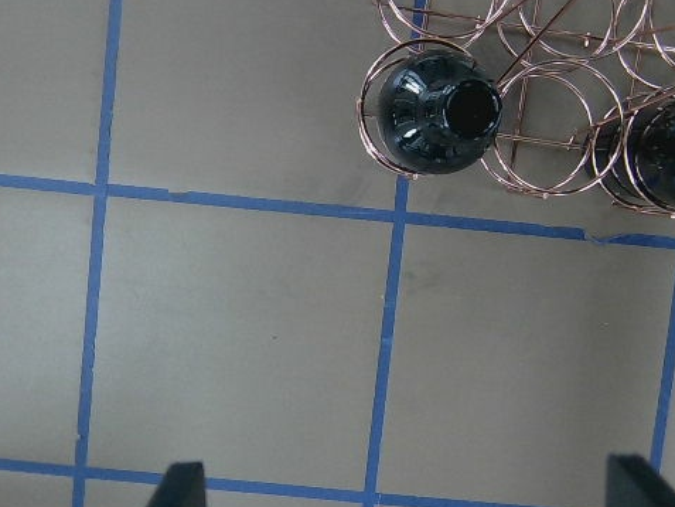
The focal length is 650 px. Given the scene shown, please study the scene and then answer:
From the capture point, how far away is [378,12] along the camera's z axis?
51.6 centimetres

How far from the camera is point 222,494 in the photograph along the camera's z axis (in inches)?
22.21

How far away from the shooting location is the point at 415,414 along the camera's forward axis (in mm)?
553

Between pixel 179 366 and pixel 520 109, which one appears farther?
pixel 179 366

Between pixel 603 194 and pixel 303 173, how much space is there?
24.6 cm

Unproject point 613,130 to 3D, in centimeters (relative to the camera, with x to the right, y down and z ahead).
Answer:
(19.9, -8.8, 46.1)

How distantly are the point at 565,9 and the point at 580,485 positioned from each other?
39.1cm

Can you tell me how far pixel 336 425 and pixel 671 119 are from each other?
34.7 cm

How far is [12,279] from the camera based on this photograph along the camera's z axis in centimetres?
54.7

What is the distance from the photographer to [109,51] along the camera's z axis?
524 millimetres

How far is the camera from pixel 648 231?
1.743 ft

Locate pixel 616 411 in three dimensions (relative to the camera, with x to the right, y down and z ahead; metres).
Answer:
(0.235, 0.133, 0.549)

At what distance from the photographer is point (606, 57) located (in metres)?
0.51

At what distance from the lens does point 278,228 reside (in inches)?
21.16

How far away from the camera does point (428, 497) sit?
56.0cm

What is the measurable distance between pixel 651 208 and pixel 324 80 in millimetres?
269

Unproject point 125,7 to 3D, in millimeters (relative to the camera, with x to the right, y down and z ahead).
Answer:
(-169, -196, 519)

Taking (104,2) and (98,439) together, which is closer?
(104,2)

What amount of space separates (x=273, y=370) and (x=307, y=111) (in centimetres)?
21.6

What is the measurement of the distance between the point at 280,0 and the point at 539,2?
20.8 cm
